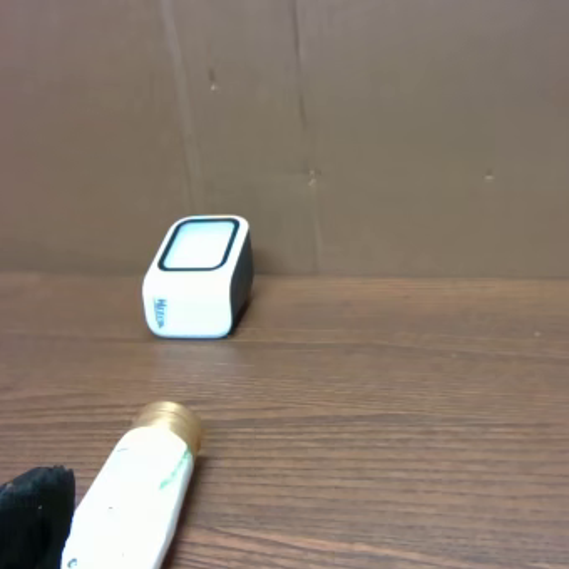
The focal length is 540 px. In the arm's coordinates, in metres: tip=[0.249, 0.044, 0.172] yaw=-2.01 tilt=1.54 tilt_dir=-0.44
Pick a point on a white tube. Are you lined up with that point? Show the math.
White tube: pixel (124, 521)
Spot straight below the gripper: below the picture
Error right in the picture ~ -0.122 m
Error up in the picture ~ 0.137 m
Picture right, in the arm's axes = (cos(yaw), sin(yaw)) = (cos(-2.01), sin(-2.01)) = (-0.425, -0.905)
Picture up, in the arm's axes = (-sin(yaw), cos(yaw)) = (0.905, -0.425)
Move = error right * picture right + error up * picture up = -0.122 * (-0.425, -0.905) + 0.137 * (0.905, -0.425) = (0.176, 0.052) m
New position = tip + move = (0.249, 0.044) + (0.176, 0.052) = (0.425, 0.096) m
Length of the move = sqrt(0.176**2 + 0.052**2) = 0.184 m
Lined up (within 0.02 m)? 0.184 >= 0.02, so no
